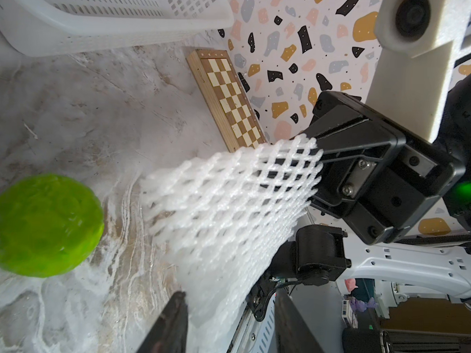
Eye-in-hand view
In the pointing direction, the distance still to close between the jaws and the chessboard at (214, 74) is 418 mm.
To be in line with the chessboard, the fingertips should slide 35 mm left.
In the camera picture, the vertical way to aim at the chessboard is up.
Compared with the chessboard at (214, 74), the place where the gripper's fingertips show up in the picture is lower.
